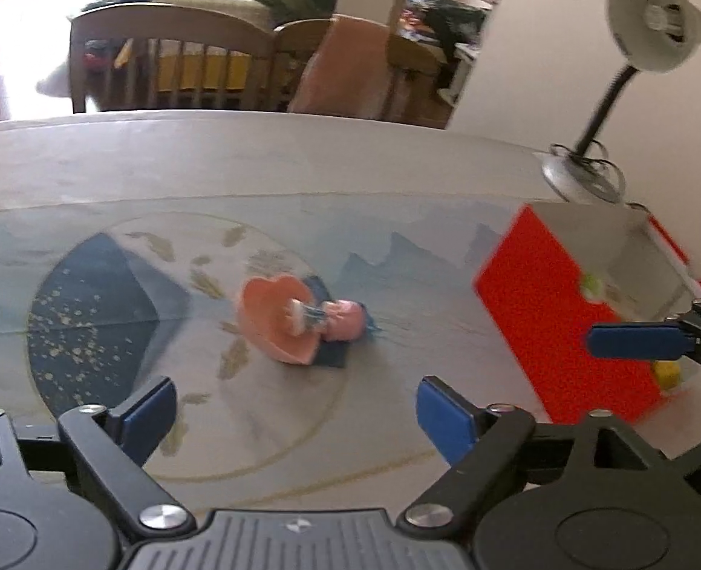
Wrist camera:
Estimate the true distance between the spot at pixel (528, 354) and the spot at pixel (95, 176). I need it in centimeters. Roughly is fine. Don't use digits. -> forty-five centimetres
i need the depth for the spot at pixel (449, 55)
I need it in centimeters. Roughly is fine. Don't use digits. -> three hundred thirteen centimetres
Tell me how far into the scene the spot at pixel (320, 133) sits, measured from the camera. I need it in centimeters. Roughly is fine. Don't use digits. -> fifty-eight centimetres
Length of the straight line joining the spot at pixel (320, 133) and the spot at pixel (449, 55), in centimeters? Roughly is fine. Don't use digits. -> three hundred ten centimetres
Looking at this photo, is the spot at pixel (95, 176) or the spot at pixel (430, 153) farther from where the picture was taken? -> the spot at pixel (430, 153)
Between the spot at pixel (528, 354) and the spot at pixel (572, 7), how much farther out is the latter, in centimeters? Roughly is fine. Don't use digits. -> forty-seven centimetres
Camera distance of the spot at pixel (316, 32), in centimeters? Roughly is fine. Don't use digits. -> ninety-three centimetres
